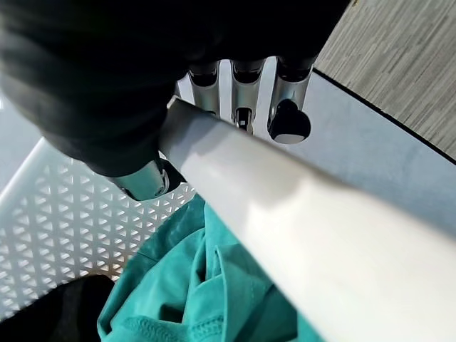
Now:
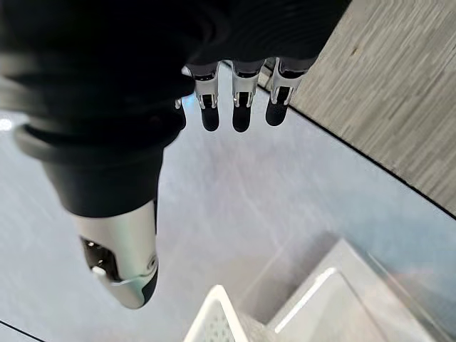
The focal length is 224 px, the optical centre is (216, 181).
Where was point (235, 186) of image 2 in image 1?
hidden
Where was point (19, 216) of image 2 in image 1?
out of view
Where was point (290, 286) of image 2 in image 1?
hidden
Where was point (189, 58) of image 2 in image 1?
on the gripper
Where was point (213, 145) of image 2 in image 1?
hidden
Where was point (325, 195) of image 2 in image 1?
hidden
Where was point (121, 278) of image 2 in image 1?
on the gripper
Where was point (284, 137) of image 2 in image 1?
hidden
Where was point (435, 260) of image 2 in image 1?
[415, 190]
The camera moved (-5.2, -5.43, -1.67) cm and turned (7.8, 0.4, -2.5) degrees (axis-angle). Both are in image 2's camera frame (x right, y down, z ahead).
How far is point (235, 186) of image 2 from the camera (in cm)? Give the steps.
Match in image 1: hidden, so can't triangulate
Estimated depth ≈ 37.4 cm
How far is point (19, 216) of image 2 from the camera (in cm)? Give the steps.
Match in image 1: out of view, so can't triangulate
Estimated depth ≈ 41.6 cm
